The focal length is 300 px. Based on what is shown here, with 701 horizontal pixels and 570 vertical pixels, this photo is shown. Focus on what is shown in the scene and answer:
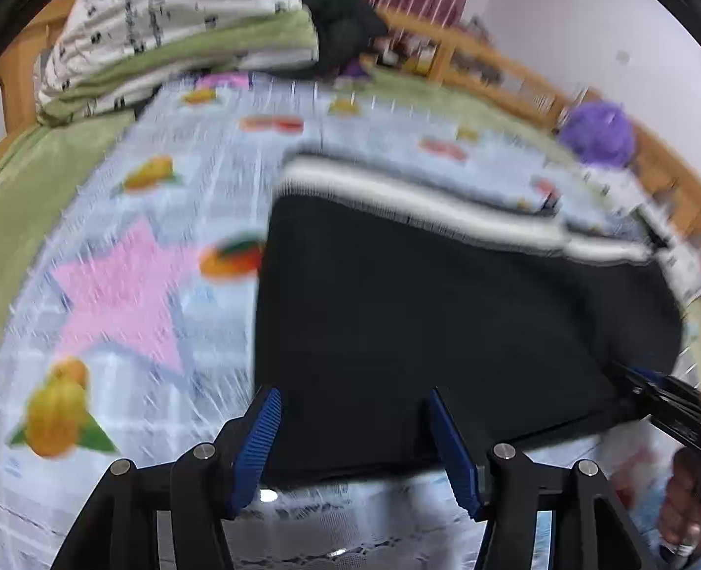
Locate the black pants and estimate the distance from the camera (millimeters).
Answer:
(432, 327), 179 millimeters

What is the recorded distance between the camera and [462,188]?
362 millimetres

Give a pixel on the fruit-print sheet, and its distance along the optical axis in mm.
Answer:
(127,287), 166 mm

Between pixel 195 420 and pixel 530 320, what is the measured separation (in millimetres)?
237

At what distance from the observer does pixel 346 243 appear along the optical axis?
0.197m

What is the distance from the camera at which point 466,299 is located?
0.655 ft

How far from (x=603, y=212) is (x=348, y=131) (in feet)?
1.948

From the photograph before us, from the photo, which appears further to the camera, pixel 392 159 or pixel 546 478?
pixel 392 159

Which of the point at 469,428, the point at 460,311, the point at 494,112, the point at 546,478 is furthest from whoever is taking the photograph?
the point at 494,112

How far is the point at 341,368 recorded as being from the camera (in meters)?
0.149

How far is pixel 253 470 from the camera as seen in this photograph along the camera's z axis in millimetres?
76

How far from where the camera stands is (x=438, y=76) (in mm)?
896

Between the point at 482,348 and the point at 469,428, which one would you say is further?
the point at 482,348

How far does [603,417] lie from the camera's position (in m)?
0.178

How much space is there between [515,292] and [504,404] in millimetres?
98

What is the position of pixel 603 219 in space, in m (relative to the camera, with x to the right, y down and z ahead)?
(0.555, -0.164, 0.490)

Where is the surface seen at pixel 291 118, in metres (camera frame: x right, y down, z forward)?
(-0.084, -0.238, 0.380)

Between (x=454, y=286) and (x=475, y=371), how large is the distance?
6.2cm

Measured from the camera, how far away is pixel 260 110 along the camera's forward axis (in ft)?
1.272
